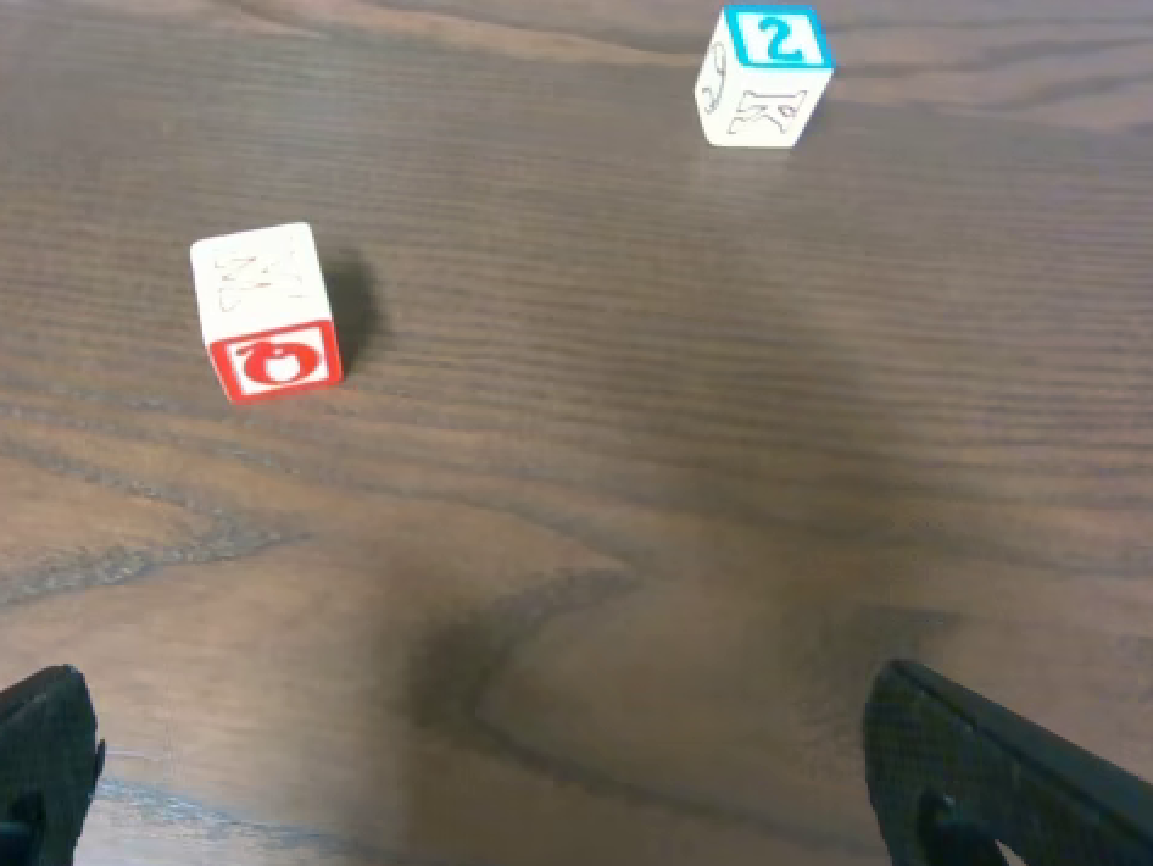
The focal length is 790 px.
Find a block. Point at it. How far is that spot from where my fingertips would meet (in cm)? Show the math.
Where the fingertips would meet: at (466, 726), depth ~ 9.5 cm
Block: at (764, 74), depth ~ 23.2 cm
Ahead = object depth - fingertip depth = 23.2 - 9.5 = 13.7 cm
Right of the fingertips ~ 8.8 cm
Down from the fingertips ~ -14.2 cm
Distance = sqrt(ahead**2 + right**2 + down**2) = sqrt(13.7**2 + 8.8**2 + (-14.2)**2) = 21.6 cm
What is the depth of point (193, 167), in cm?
24.2
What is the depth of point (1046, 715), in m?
0.178
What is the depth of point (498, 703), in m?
0.174
